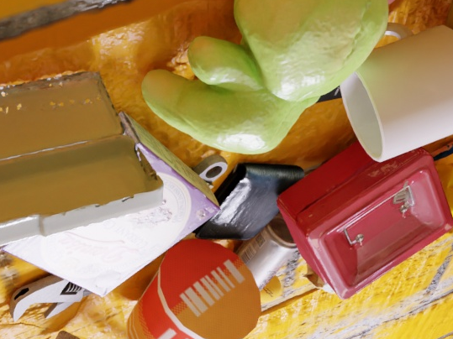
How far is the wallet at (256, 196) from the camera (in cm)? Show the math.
Endpoints: (196, 236), (303, 170)
Actual span: about 13.3 cm
Span in pixels = sqrt((303 - 196)^2 + (236 - 170)^2) = 126 px
Focal length: about 770 px
Distance = focal length * actual span / span in pixels = 770 * 13.3 / 126 = 81.3 cm
